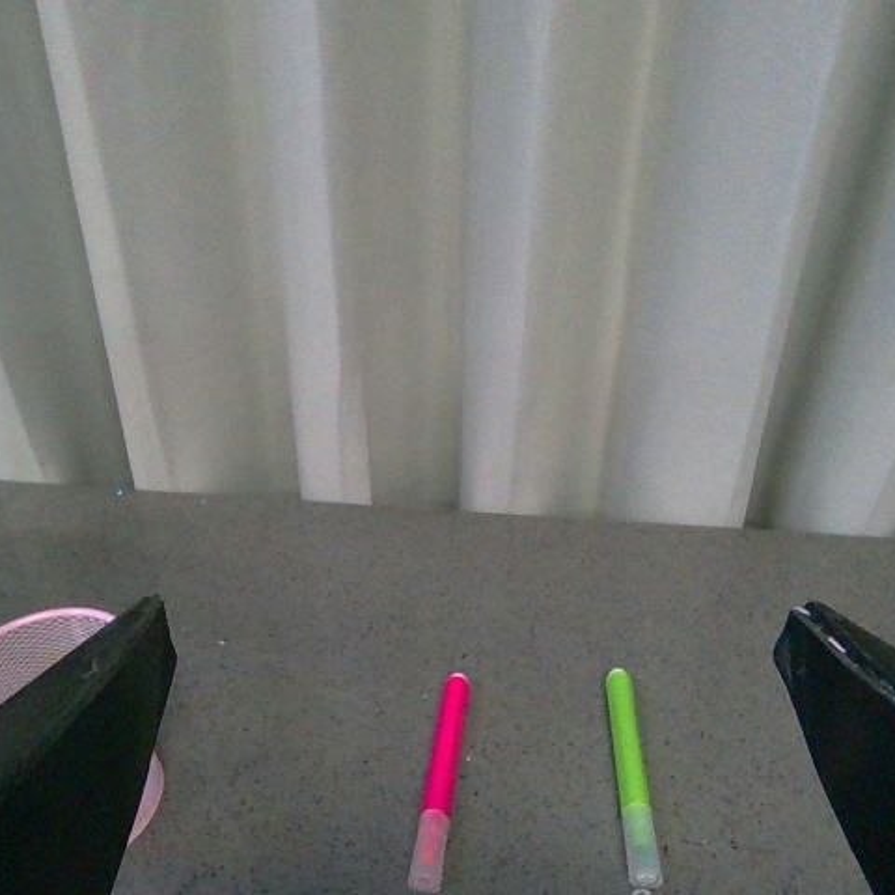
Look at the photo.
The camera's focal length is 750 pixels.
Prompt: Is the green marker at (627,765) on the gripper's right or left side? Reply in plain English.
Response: From the hand's current position, the green marker at (627,765) is to the right.

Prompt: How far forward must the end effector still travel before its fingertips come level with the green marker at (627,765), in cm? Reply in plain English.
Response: The fingertips would come level with the green marker at (627,765) after a forward move of 19.1 centimetres.

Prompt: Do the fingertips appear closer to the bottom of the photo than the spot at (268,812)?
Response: No.

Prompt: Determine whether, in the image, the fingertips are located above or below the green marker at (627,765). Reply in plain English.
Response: In the image, the fingertips are above the green marker at (627,765).

